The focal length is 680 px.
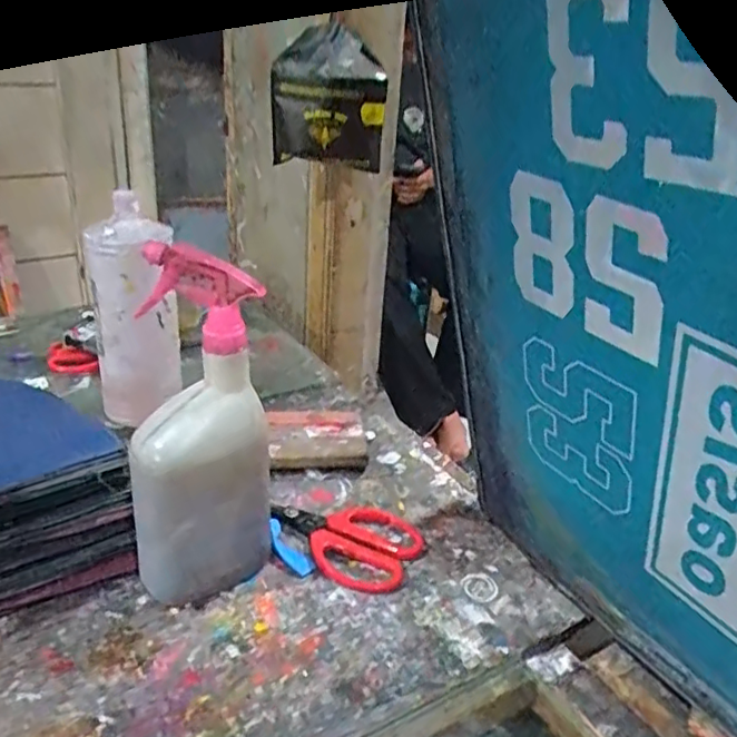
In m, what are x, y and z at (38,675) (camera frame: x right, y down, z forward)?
(-0.222, 0.206, 0.458)

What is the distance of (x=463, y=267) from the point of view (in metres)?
0.417

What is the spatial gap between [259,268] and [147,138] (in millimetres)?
1189

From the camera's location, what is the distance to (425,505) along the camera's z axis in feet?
2.143

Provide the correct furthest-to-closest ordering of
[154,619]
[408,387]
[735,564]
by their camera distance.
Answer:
[408,387] → [154,619] → [735,564]

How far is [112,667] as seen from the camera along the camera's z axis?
0.468 metres

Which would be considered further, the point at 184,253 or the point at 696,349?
the point at 184,253

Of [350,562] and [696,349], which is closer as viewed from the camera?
[696,349]

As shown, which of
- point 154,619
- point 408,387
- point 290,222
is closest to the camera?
point 154,619

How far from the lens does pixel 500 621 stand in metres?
0.525

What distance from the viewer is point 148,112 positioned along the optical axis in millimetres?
2033

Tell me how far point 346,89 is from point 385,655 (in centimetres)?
65.5

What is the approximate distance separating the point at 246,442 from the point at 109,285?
29.7 centimetres

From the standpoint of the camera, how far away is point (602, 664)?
491 mm

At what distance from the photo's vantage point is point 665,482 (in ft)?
1.113

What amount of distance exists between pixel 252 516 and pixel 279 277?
25.76 inches

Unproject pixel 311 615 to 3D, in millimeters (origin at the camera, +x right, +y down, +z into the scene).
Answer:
(-44, 188, 519)

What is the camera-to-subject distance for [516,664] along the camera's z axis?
494 millimetres

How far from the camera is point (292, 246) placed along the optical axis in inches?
41.89

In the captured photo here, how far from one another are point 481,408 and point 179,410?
212 millimetres

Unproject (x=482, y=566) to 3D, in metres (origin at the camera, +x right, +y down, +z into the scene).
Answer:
(0.097, 0.169, 0.582)

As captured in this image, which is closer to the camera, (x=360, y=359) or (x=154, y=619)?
(x=154, y=619)

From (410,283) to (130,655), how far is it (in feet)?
5.077
